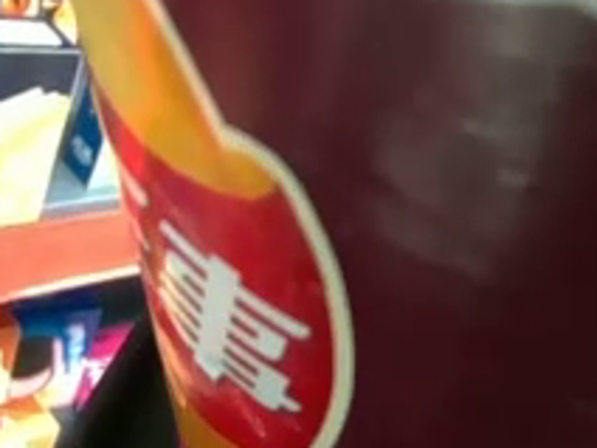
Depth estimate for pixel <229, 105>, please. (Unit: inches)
1.9
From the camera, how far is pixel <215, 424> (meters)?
0.067
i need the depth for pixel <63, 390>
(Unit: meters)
0.856
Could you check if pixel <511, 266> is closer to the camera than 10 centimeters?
yes
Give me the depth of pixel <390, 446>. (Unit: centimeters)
5.8
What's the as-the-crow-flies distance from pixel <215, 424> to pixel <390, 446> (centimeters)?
1.5
